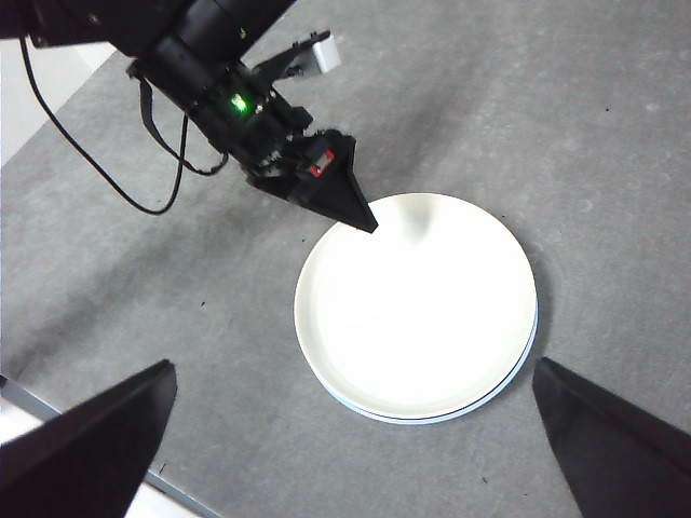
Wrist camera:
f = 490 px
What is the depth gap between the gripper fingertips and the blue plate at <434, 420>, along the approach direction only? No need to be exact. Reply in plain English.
Roughly 20 cm ahead of the tips.
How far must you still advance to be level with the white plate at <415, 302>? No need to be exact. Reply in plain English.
29 cm or so.
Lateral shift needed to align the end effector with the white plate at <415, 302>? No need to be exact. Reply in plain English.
Maybe 5 cm to the right.
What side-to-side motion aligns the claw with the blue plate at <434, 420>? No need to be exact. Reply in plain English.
It's 6 cm to the right.
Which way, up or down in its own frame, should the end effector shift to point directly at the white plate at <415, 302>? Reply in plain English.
Move the gripper down.
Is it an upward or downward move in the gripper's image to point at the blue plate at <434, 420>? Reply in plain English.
That's a move down.
